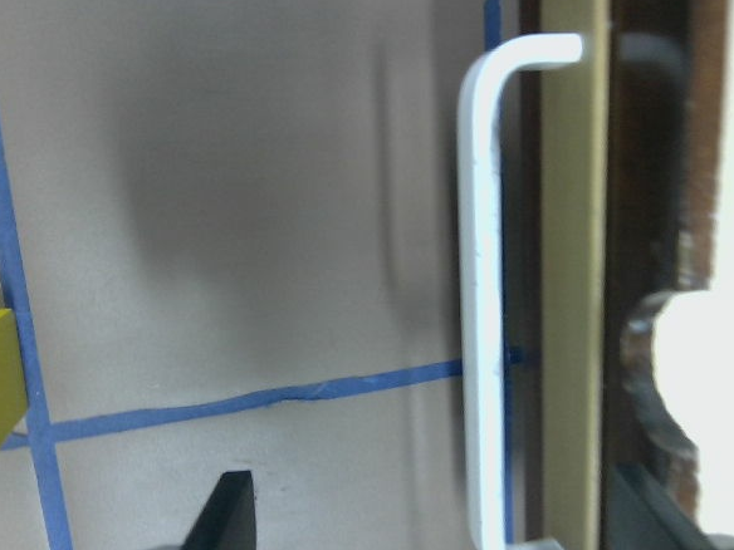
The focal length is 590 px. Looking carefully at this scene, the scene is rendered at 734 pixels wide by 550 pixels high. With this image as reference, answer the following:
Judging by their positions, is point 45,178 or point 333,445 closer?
point 45,178

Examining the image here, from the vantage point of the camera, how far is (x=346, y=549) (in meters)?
0.350

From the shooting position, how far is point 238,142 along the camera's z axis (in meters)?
0.280

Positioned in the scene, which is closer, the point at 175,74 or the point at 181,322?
the point at 175,74

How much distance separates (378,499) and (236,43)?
0.852ft

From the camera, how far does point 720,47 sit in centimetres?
20.4

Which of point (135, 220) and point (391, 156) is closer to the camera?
point (135, 220)

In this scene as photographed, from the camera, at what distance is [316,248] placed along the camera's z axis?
11.93 inches

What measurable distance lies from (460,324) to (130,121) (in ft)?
0.655

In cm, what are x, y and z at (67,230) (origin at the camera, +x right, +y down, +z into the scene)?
(-13.4, -2.0, 26.8)

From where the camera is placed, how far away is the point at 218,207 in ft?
0.931

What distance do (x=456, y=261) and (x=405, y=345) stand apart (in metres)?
0.055

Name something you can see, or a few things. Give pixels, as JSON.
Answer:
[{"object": "white handle", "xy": [480, 308]}]

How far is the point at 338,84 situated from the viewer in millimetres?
288

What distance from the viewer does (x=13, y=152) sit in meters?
0.255

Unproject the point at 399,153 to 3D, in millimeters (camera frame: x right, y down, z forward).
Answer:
(17, -63, 305)

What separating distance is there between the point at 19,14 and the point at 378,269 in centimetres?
19.5

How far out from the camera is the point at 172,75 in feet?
0.869
